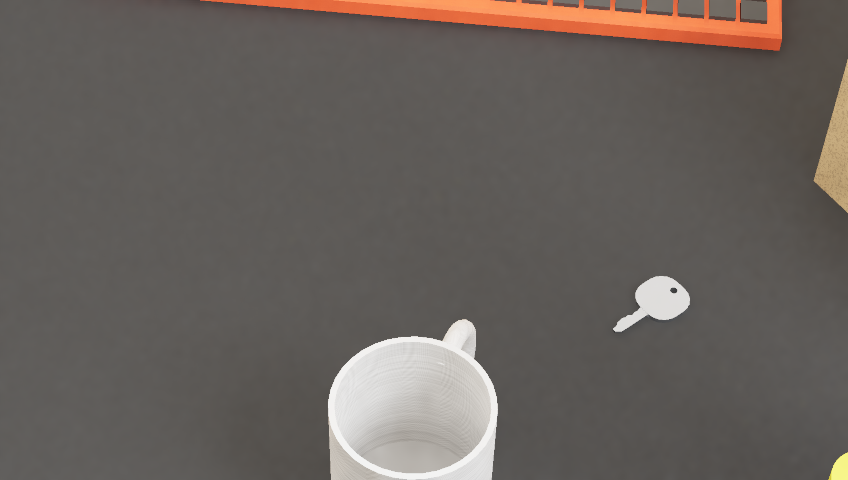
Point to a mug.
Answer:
(414,411)

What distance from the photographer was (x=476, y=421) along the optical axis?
3.010ft

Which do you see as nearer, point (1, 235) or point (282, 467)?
point (282, 467)

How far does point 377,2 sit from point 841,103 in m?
0.292

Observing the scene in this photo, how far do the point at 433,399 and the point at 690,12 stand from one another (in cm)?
34.0

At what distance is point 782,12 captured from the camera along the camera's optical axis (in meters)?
1.167

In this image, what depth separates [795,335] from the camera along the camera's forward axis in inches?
40.00

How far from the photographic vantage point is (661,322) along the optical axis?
102.0 cm

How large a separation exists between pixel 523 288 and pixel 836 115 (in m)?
0.197

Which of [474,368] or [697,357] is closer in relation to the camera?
[474,368]

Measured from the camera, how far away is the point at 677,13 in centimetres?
114.5

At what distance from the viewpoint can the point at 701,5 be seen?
45.10 inches

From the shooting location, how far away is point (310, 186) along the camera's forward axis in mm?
1074

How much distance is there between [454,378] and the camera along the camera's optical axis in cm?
91.0

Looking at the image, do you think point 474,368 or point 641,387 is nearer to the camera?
point 474,368

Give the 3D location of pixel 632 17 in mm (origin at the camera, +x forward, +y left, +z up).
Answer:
(1143, -126, 135)

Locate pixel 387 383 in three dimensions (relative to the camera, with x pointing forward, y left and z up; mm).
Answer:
(920, 18, -70)

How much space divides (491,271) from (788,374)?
0.170 meters
